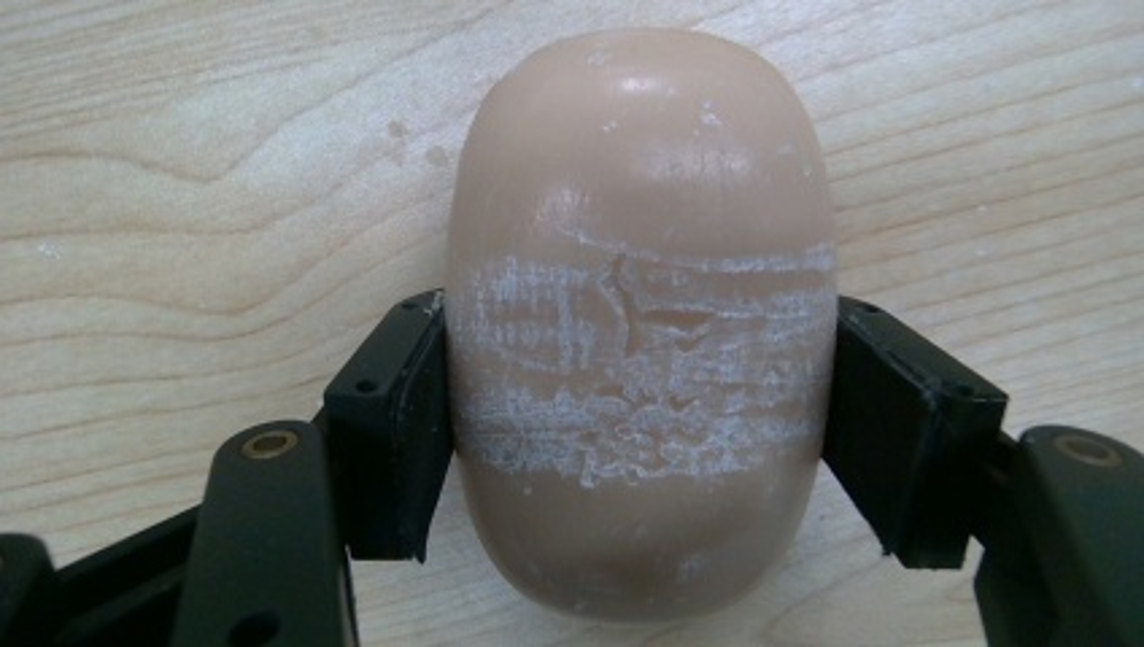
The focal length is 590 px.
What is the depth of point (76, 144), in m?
0.11
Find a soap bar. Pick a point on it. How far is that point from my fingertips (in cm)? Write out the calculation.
Where the fingertips would meet: at (622, 362), depth ≈ 11.4 cm
Soap bar: at (640, 289), depth ≈ 6.5 cm
Forward = object depth - fingertip depth = 6.5 - 11.4 = -4.9 cm
Right of the fingertips ≈ -0.2 cm
Down from the fingertips ≈ -1.1 cm
Straight-line distance = √(forward² + right² + down²) = √((-4.9)² + (-0.2)² + (-1.1)²) = 5.0 cm
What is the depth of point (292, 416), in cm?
11.5
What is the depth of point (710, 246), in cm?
6.4
